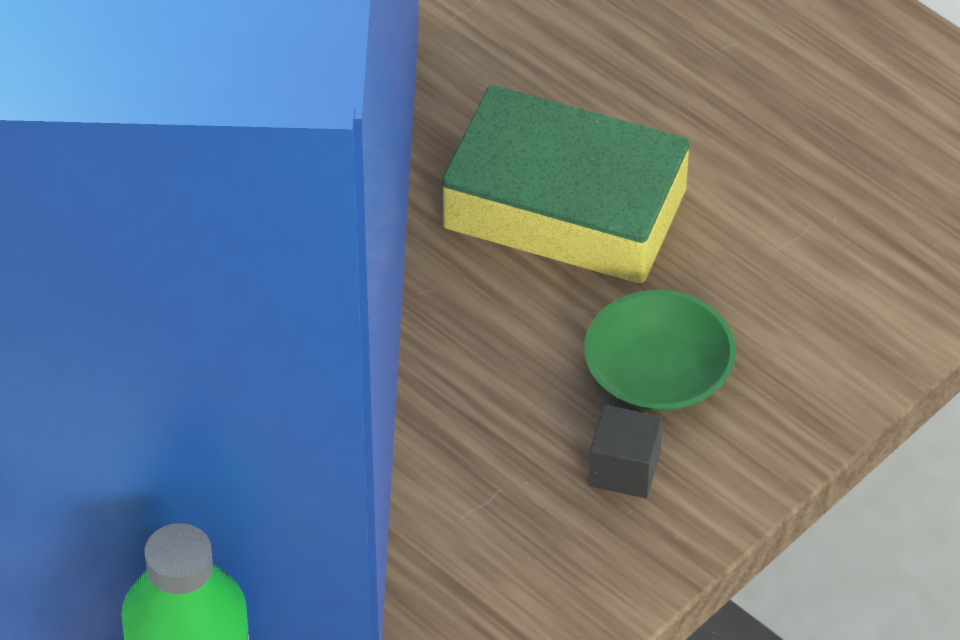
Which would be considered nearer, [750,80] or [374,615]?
[374,615]

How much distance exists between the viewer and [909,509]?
8.461 ft

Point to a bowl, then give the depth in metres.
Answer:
[660,350], 2.092 metres

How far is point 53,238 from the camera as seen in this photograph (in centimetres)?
171.3

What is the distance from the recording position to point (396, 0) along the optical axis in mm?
1951

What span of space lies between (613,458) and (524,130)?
0.696 ft

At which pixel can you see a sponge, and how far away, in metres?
[565, 183], 2.116 metres

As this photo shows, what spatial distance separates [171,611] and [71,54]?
0.942ft

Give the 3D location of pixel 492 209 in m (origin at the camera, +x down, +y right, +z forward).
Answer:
(-0.058, 0.007, 2.120)

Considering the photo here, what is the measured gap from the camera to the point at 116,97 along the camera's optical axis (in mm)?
1664

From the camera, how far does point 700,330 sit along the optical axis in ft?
6.863

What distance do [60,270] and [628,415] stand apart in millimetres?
401

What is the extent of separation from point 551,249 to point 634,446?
152 millimetres

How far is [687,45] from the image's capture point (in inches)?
87.86

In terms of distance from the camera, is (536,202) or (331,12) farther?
(536,202)

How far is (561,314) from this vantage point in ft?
6.931

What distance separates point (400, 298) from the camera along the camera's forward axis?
82.49 inches

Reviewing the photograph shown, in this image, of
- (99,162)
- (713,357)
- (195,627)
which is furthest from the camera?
(713,357)

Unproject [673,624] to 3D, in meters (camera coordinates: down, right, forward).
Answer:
(0.150, 0.095, 1.994)
